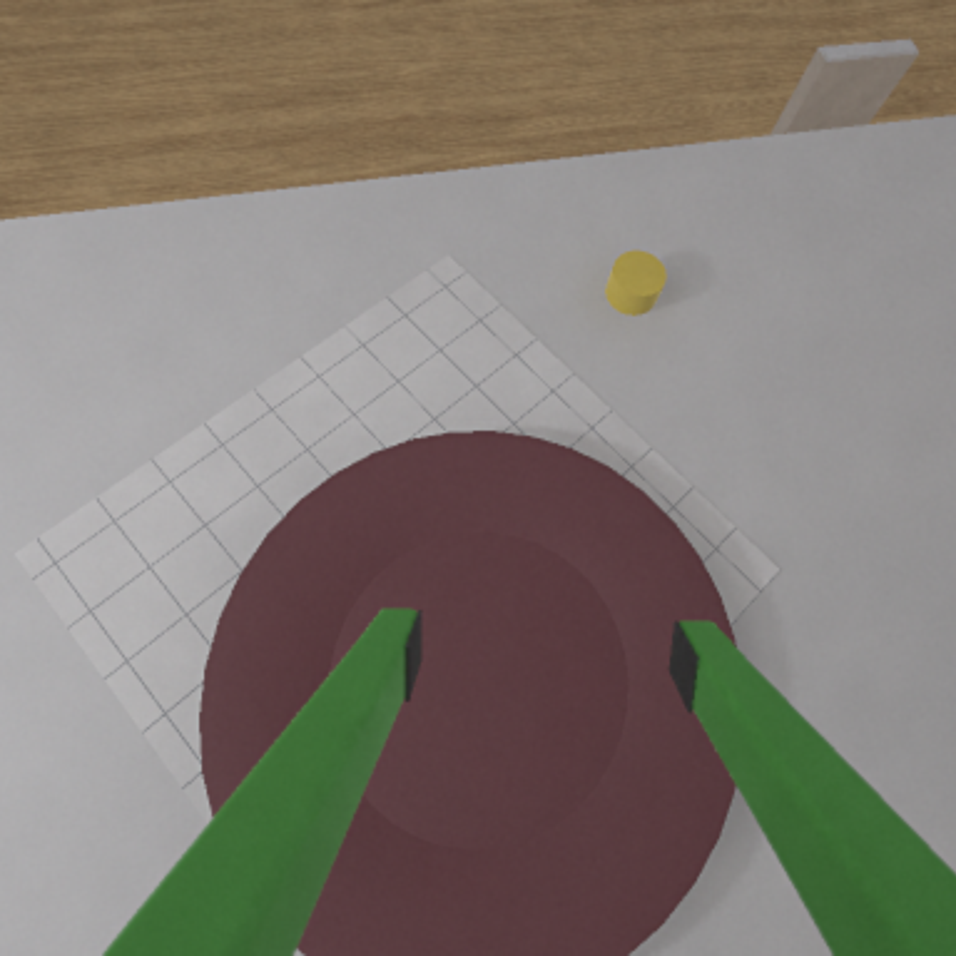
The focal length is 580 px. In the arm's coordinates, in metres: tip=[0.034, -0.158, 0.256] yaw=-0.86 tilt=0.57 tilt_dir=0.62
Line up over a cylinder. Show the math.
Cylinder: pixel (636, 282)
Going straight down, the gripper lands at: (504, 663)
Gap right in the picture ~ 0.072 m
Gap up in the picture ~ 0.237 m
Picture right, in the arm's axes = (cos(yaw), sin(yaw)) = (cos(-0.86), sin(-0.86)) = (0.652, -0.758)
Picture up, in the arm's axes = (-sin(yaw), cos(yaw)) = (0.758, 0.652)
Move = gap right * picture right + gap up * picture up = 0.072 * (0.652, -0.758) + 0.237 * (0.758, 0.652) = (0.227, 0.100) m
Goal = tip + move = (0.034, -0.158) + (0.227, 0.100) = (0.261, -0.058) m
Distance to move = sqrt(0.227**2 + 0.100**2) = 0.248 m
Already lined up (within 0.02 m)? 0.248 >= 0.02, so no
